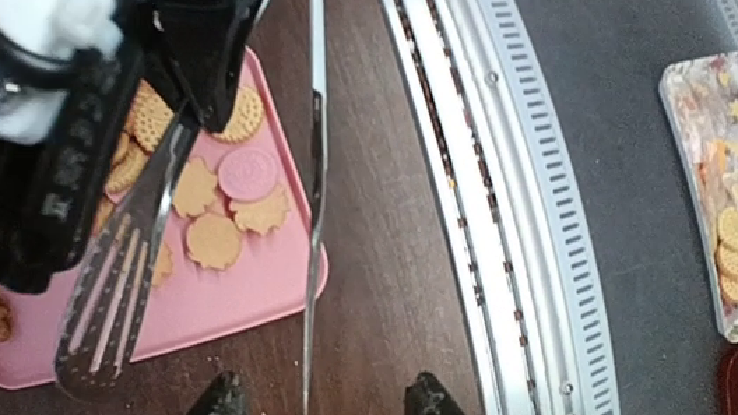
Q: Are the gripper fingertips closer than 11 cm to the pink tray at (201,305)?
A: no
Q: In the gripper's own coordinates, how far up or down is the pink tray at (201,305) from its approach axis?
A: down 15.1 cm
